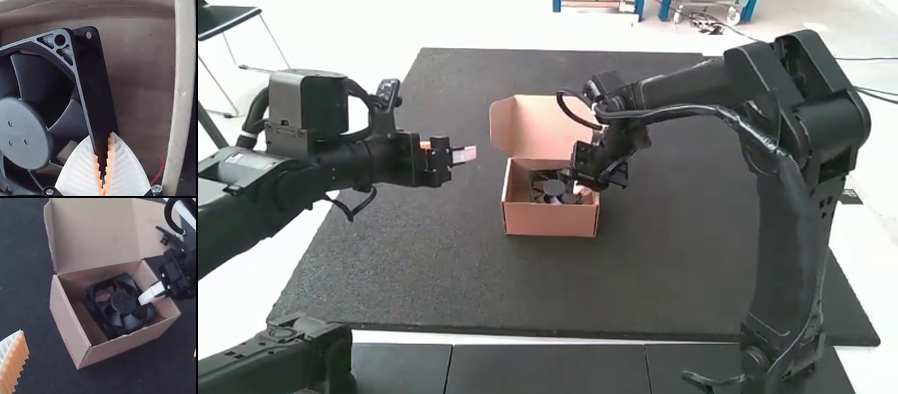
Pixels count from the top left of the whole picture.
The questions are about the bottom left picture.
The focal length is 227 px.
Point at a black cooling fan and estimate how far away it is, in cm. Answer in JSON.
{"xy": [119, 305], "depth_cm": 35.1}
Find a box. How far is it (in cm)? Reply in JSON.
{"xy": [79, 333], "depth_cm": 28.7}
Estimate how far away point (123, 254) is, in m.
0.386
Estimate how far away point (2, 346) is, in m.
0.106
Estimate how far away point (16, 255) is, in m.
0.446
